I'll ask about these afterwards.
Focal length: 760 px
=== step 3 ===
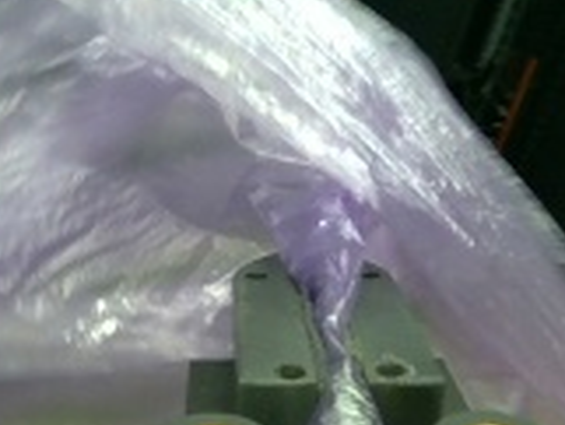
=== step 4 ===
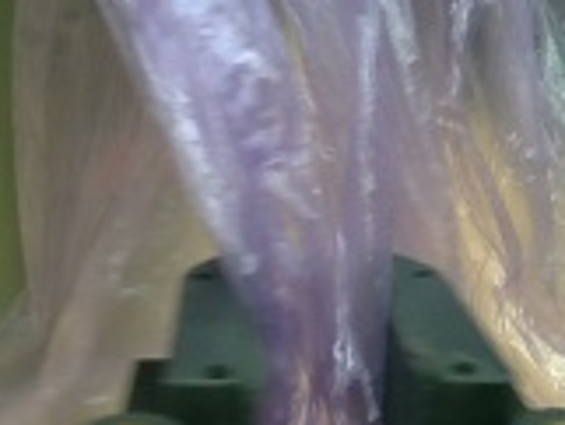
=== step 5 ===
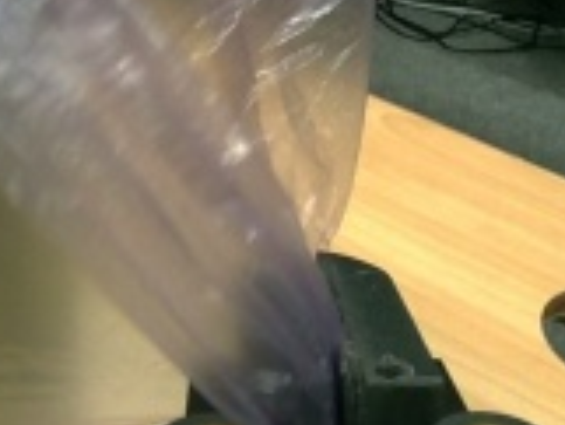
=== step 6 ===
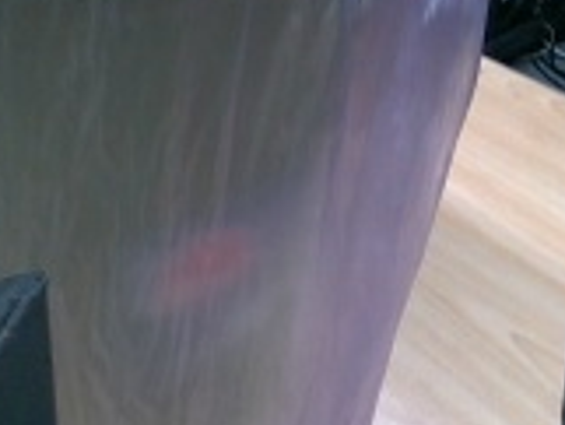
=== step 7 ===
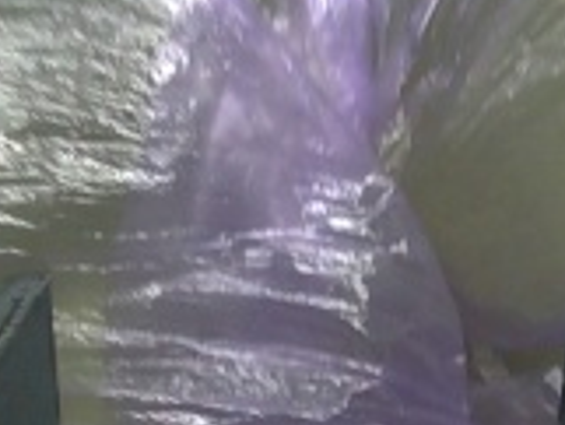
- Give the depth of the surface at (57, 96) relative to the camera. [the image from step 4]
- 0.14 m
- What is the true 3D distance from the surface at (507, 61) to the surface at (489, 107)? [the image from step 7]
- 0.01 m
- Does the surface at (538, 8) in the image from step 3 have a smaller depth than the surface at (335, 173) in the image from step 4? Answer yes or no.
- no
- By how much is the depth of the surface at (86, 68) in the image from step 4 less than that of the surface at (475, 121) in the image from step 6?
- 0.29 m
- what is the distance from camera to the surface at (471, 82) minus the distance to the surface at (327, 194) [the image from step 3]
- 1.91 m
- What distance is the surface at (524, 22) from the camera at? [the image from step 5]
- 1.87 m
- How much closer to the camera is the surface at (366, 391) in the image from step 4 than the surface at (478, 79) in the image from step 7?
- 0.06 m
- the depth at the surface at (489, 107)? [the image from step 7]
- 0.15 m
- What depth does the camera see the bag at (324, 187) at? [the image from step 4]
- 0.10 m
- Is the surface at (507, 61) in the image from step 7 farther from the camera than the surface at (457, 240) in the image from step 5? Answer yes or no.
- no
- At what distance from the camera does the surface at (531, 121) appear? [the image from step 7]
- 0.15 m
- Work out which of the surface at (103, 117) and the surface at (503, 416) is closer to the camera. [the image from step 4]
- the surface at (503, 416)
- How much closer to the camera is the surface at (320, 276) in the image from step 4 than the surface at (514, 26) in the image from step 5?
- 1.76 m
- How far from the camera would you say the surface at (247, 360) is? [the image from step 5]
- 0.08 m
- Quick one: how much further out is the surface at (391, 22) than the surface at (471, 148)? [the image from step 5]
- 1.46 m
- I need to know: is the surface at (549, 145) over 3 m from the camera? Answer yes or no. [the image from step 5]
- no
